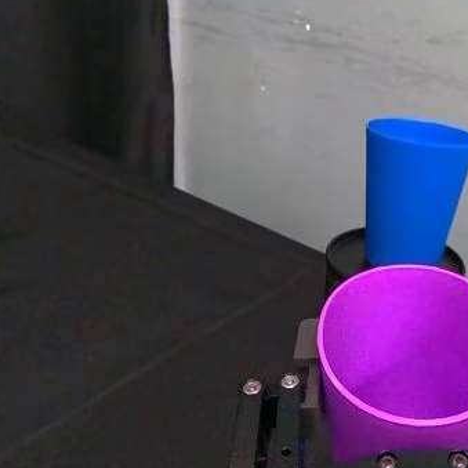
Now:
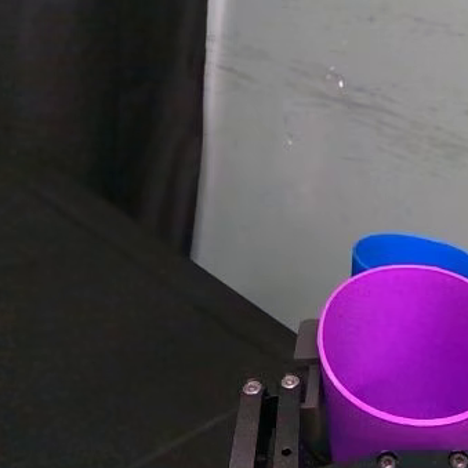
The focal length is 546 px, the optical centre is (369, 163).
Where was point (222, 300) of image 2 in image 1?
[229, 222]
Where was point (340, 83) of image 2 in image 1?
[307, 26]
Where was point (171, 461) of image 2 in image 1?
[219, 336]
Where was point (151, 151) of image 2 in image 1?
[127, 109]
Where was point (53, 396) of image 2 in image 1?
[104, 301]
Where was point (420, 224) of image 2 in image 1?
hidden
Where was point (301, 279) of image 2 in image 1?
[286, 216]
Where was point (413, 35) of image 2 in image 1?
out of view
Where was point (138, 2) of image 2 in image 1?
out of view
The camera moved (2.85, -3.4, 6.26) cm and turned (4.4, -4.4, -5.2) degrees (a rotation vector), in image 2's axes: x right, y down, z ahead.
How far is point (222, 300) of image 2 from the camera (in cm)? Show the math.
Match in image 1: (229, 222)
Lens distortion: small
Without the rotation = (229, 222) rotated by (-4.4, 4.4, 5.2) degrees = (265, 252)
Parallax in y = 252 - 300 = -48 px
Pixels from centre = 252 - 163 = 89 px
Depth = (focal length * move down - pixels from centre * move ahead) / parallax = (546 * (-3.4) - 89 * 6.26) / (-48) = (-1856.4 - 557.14) / (-48) = -2413.54 / (-48) = 50.3 cm
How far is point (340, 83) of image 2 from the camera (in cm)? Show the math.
Match in image 1: (307, 26)
Lens distortion: small
Without the rotation = (307, 26) rotated by (-4.4, 4.4, 5.2) degrees = (360, 67)
Parallax in x = 360 - 340 = 20 px
Pixels from centre = 360 - 369 = -9 px
Depth = (focal length * move right - pixels from centre * move ahead) / parallax = (546 * 2.85 - (-9) * 6.26) / 20 = (1556.1 - (-56.34)) / 20 = 1612.44 / 20 = 80.6 cm
